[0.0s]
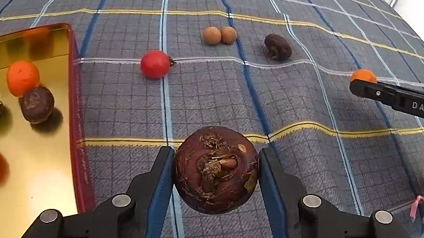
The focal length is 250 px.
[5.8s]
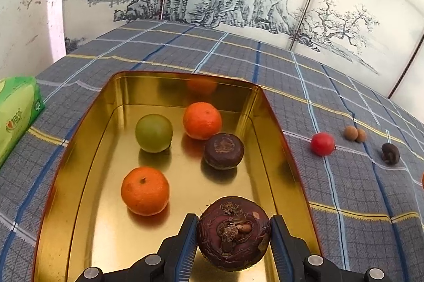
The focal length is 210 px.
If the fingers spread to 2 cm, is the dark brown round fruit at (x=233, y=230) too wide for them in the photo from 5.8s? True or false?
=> true
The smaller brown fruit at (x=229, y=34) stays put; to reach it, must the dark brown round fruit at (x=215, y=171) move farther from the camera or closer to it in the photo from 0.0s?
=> farther
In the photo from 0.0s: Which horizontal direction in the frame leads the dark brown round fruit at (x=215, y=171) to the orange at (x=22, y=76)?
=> left
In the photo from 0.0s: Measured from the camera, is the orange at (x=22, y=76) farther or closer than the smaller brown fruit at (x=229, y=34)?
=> closer
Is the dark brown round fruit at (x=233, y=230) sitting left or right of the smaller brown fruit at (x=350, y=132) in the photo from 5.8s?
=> left
